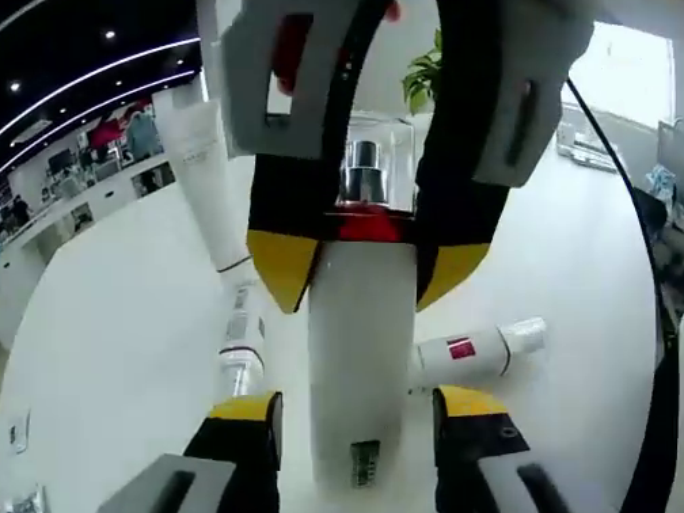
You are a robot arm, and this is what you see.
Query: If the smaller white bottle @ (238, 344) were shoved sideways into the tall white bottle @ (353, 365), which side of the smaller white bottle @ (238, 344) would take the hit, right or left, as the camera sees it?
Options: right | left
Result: right
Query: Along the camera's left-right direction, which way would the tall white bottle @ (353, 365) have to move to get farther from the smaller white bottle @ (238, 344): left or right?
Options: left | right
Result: right
